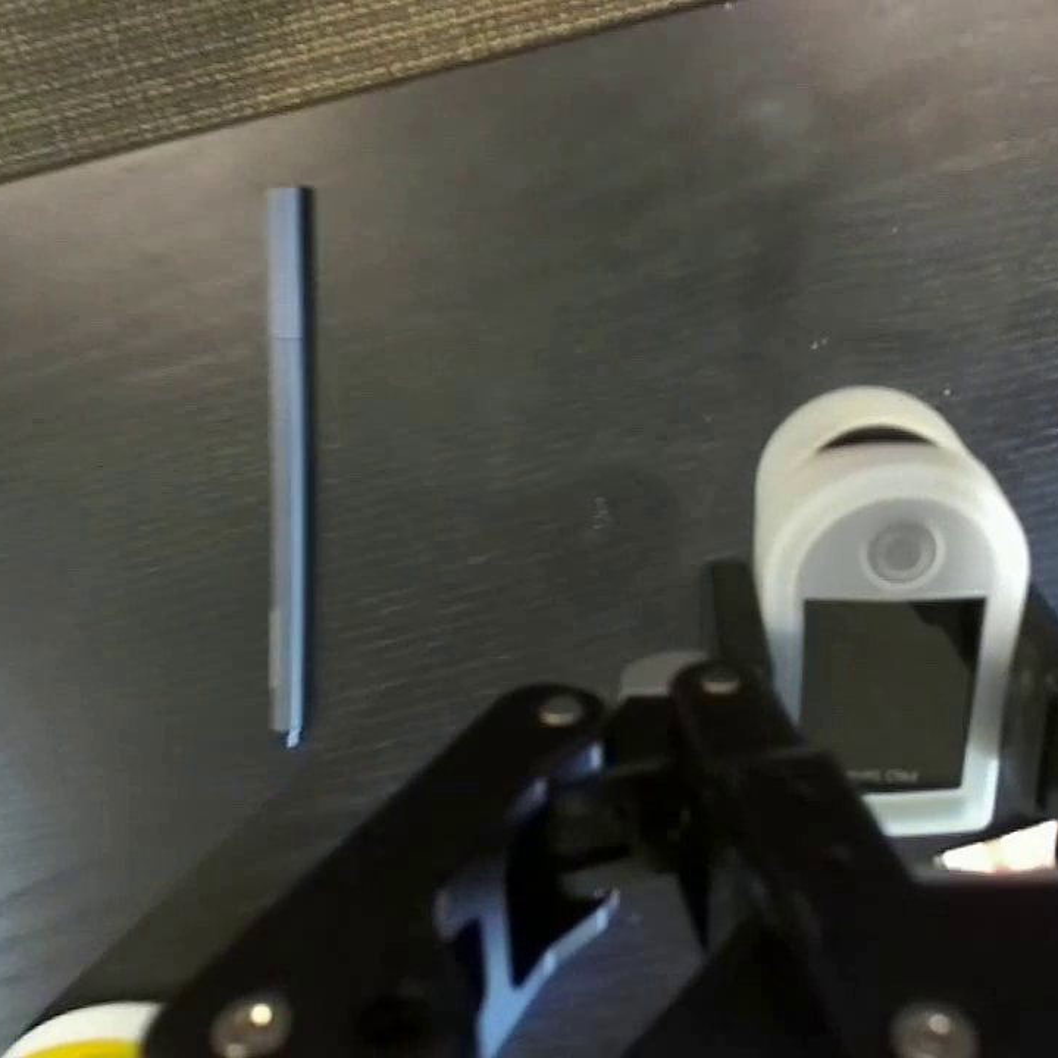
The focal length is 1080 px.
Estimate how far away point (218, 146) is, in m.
0.26
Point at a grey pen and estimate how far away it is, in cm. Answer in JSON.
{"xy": [288, 465], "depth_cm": 29.4}
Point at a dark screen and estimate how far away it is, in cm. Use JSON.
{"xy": [894, 689], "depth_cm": 14.7}
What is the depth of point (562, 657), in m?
0.32
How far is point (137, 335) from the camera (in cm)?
28.0
